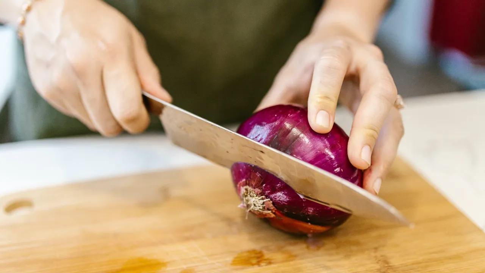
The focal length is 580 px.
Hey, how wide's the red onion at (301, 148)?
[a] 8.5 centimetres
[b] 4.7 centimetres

[a] 8.5 centimetres

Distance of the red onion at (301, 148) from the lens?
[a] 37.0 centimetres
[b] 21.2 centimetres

[a] 37.0 centimetres

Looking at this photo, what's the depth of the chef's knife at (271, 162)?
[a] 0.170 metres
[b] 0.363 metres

[b] 0.363 metres

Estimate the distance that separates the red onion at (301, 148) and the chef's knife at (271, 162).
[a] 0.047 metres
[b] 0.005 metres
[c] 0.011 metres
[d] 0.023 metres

[d] 0.023 metres

